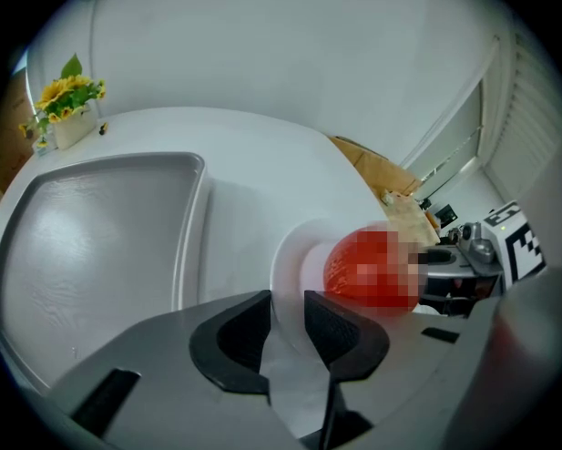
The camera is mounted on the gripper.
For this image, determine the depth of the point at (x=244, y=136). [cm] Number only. 24.7
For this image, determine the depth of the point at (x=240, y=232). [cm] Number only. 13.5
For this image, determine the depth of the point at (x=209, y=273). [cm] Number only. 10.6
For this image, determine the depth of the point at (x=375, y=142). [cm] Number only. 69.7
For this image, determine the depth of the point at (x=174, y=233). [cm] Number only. 10.6
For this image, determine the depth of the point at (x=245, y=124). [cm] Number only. 28.4
